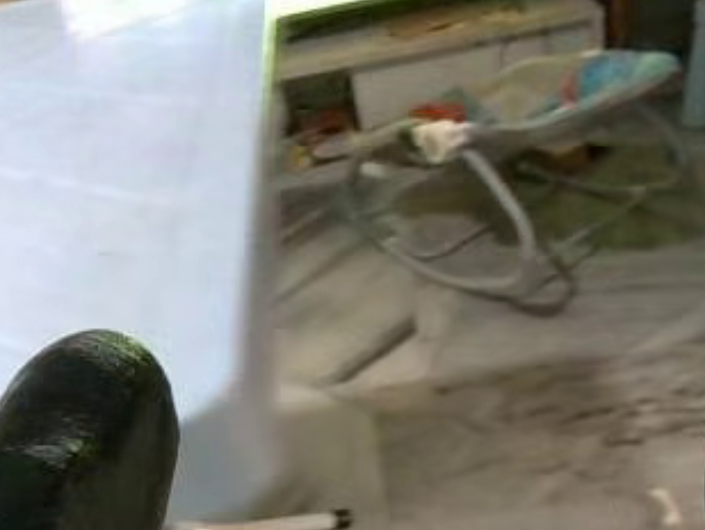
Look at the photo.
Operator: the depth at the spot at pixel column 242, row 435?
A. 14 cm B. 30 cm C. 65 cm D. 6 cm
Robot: B
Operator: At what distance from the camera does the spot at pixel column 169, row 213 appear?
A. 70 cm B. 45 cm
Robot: B
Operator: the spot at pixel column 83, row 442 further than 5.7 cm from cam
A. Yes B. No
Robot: A
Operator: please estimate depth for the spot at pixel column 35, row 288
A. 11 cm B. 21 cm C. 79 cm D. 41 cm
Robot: D
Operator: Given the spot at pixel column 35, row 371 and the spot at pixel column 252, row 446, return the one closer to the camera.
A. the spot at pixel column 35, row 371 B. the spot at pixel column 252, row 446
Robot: A
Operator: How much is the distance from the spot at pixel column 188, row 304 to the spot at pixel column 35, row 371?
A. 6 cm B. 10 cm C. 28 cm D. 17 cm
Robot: C
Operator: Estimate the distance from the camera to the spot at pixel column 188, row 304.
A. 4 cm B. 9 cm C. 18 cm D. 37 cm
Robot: D
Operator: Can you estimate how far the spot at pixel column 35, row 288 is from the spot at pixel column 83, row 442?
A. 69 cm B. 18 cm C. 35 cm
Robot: C
